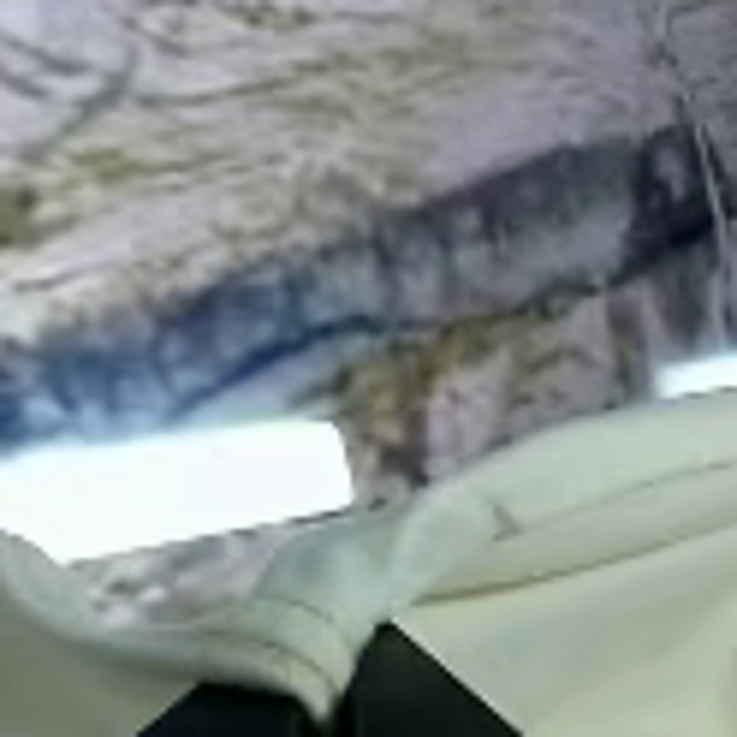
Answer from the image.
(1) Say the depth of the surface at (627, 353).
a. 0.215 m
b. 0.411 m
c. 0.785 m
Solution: b.
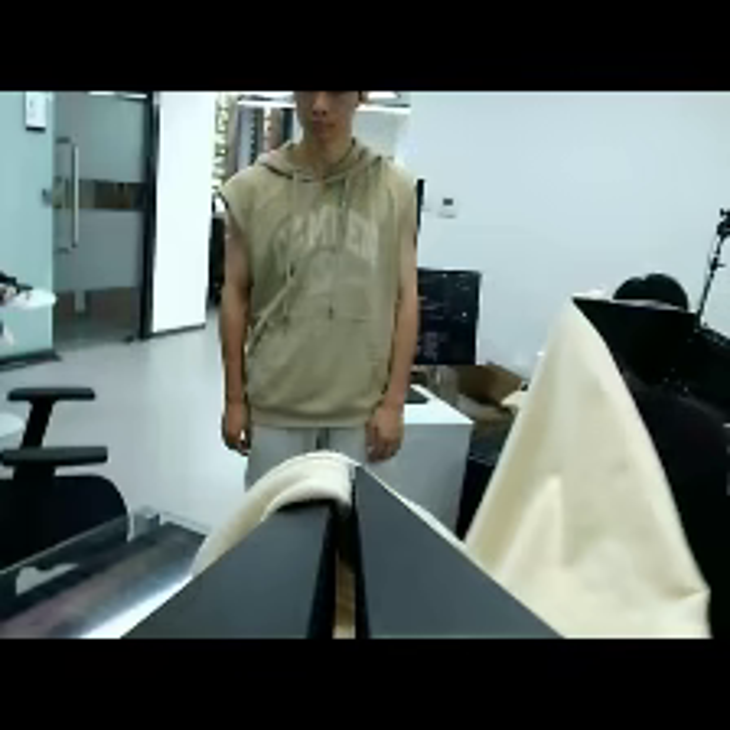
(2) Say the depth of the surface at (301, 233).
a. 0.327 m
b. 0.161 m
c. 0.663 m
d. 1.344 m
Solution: d.
